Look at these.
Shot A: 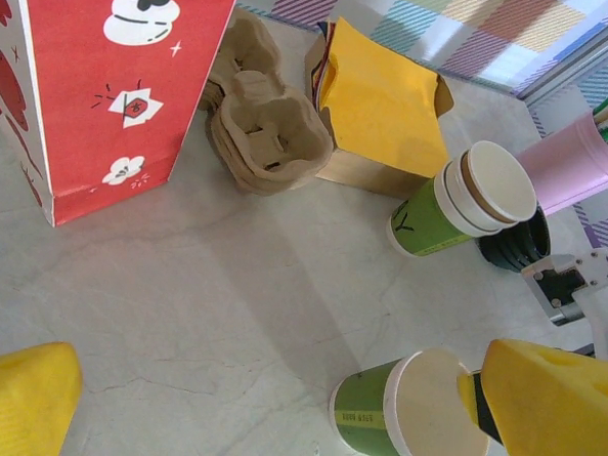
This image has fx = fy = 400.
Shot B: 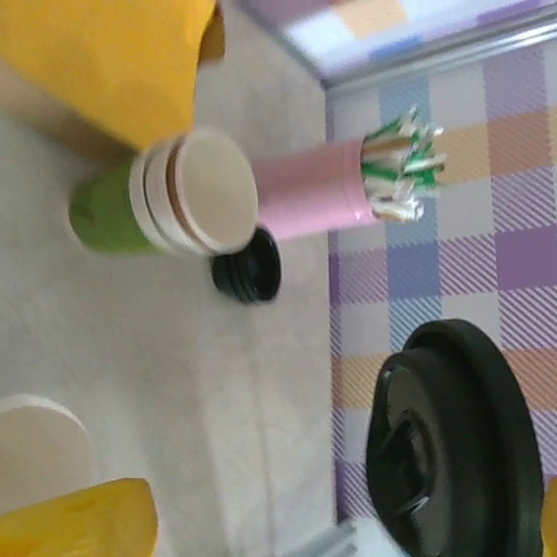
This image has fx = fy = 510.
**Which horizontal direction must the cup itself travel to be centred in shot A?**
Left.

